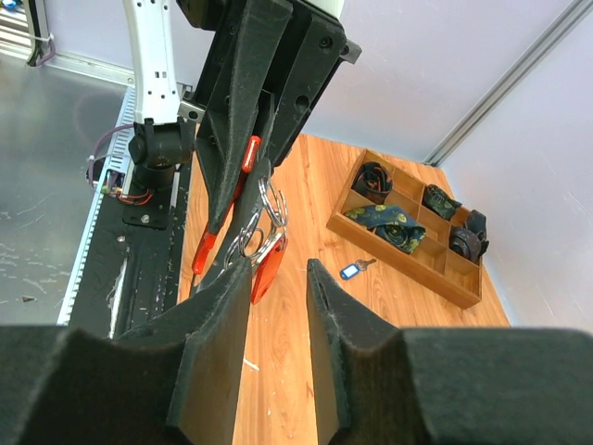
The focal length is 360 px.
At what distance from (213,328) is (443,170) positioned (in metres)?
1.107

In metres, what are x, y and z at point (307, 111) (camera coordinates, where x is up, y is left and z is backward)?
(0.060, -0.008, -0.200)

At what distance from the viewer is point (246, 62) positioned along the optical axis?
0.589 feet

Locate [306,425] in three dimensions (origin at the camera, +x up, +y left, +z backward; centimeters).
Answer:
(-29.2, -1.8, -50.8)

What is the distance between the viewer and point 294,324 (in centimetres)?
59.4

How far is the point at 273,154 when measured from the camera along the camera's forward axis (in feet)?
0.643

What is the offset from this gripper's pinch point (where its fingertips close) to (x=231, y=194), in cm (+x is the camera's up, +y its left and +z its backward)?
(3.3, 2.6, -3.8)

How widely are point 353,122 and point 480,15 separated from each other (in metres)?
0.360

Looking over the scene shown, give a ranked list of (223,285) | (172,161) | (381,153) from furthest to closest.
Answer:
(381,153), (172,161), (223,285)

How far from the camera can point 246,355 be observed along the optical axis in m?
0.535

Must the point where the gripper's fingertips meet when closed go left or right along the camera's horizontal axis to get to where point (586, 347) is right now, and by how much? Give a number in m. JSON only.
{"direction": "right", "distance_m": 0.033}

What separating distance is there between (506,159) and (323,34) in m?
0.861

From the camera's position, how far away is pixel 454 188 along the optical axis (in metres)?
1.020

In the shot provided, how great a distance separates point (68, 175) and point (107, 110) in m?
0.183

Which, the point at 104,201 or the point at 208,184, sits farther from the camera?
the point at 104,201

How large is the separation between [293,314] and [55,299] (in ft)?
1.137

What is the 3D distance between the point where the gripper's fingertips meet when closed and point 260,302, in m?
0.462

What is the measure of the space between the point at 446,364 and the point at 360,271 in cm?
69.9

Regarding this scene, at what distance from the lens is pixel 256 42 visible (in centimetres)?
17.8

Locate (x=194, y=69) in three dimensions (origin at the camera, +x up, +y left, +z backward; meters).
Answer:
(0.343, 0.226, -0.814)

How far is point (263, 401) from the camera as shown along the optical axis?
0.506 meters

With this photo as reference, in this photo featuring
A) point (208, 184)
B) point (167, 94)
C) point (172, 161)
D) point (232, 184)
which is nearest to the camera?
point (232, 184)

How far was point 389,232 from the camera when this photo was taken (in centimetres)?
73.7

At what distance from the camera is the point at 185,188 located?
0.672m

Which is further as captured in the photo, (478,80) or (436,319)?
(478,80)

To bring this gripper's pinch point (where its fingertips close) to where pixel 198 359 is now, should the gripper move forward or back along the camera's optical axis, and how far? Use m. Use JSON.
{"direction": "back", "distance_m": 0.085}

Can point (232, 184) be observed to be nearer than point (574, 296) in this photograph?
Yes
